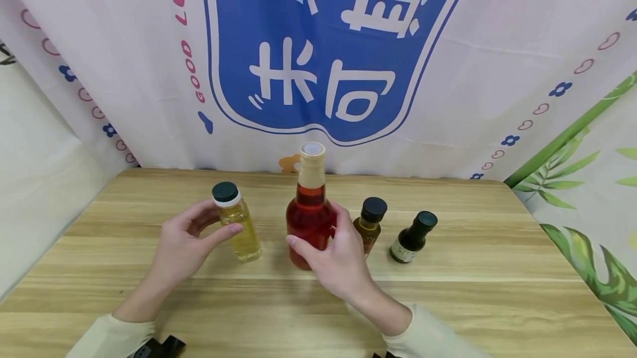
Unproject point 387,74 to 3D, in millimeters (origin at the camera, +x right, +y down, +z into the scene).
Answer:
(107, -203, 416)

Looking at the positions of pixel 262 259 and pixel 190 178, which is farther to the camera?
pixel 190 178

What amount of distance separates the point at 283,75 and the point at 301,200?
0.846ft

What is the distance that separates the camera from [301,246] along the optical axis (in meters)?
0.330

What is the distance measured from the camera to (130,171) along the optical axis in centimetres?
59.5

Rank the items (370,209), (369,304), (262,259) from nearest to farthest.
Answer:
(369,304) → (370,209) → (262,259)

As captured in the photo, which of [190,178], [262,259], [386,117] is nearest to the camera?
[262,259]

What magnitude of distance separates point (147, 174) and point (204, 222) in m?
0.356

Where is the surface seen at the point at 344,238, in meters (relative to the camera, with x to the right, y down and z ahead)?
(0.024, 0.086, 0.312)

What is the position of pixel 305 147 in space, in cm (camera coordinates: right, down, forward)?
(-2.1, -3.7, 25.4)

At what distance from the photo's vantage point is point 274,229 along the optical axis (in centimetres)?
49.7

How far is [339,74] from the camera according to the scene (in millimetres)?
392

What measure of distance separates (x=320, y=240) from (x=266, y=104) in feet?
0.975

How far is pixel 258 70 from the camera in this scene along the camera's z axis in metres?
0.403

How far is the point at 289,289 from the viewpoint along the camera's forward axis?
0.415m

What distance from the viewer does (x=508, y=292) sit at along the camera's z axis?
1.416ft

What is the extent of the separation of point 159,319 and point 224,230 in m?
0.199

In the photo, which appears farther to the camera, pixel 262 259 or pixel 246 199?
pixel 246 199

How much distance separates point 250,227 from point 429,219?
28.0 cm

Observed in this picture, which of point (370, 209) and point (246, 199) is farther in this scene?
point (246, 199)

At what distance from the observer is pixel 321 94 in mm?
470

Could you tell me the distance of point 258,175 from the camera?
624 mm

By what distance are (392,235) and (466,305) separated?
0.585 feet
